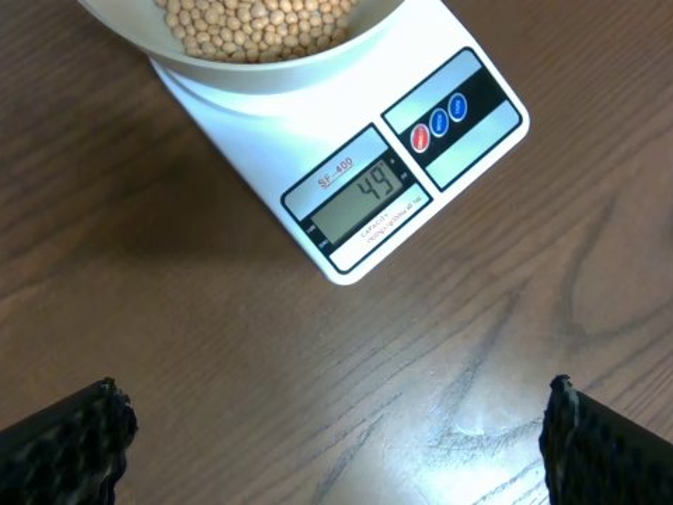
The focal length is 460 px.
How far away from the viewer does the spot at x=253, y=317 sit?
25.9 cm

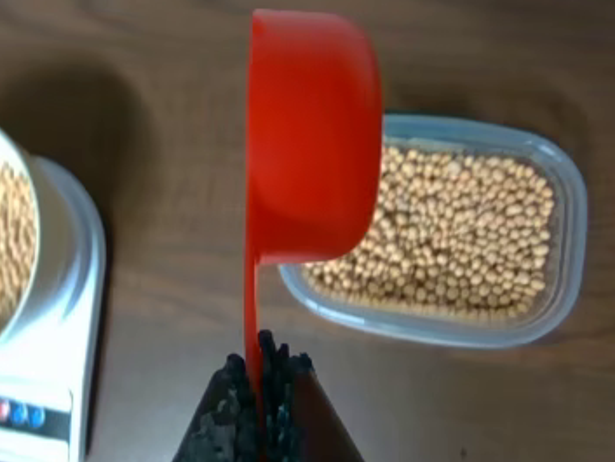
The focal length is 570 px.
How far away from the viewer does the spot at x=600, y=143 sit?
37.9 cm

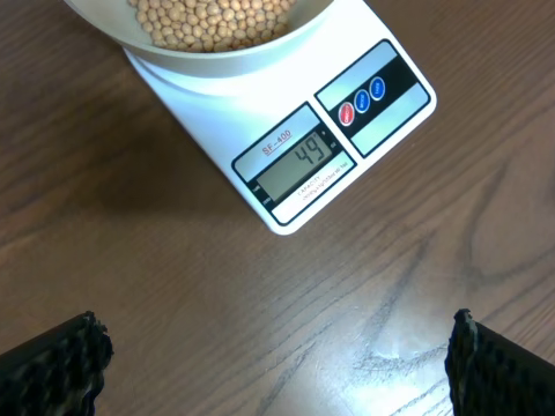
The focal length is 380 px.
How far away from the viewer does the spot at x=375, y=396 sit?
25.7 cm

